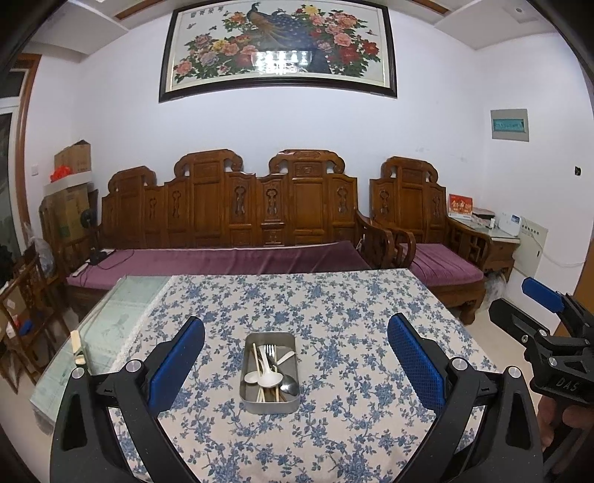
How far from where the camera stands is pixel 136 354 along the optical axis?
479 mm

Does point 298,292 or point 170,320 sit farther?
point 298,292

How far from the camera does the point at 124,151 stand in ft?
4.397

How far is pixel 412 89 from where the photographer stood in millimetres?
1288

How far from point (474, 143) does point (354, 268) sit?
5.618ft

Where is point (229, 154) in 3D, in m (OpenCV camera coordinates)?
(-0.463, -0.673, 1.421)

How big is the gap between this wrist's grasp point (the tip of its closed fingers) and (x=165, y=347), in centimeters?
7.5

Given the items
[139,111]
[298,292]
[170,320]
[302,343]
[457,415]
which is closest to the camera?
[457,415]

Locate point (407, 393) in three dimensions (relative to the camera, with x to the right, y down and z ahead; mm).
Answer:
(254, 322, 406)

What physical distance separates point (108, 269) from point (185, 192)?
2.561ft

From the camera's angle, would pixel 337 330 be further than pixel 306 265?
No

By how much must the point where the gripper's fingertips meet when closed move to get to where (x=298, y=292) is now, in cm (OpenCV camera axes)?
(0.8, 11.0, 68.7)

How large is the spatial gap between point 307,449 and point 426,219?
1728mm

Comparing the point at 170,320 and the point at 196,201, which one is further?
the point at 196,201

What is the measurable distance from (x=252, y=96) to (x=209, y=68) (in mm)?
434

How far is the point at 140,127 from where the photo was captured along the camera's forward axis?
129.0cm

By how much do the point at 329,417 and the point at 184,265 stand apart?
117.0 cm

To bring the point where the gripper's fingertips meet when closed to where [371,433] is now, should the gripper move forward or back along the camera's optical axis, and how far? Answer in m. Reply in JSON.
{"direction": "forward", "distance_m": 0.197}

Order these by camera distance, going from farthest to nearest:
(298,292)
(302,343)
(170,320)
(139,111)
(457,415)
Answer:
(139,111) → (298,292) → (170,320) → (302,343) → (457,415)

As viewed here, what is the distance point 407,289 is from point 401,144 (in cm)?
121.1

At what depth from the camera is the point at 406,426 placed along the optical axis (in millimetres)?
328

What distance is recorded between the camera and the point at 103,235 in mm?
1435

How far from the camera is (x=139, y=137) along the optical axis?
1.318 m

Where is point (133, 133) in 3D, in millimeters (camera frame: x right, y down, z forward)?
(-1306, -955, 1298)

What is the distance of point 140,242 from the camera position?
1.488m

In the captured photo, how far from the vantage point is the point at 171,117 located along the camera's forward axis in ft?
4.259

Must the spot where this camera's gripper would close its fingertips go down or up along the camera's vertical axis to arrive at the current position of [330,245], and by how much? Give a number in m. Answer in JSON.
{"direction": "up", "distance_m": 0.084}
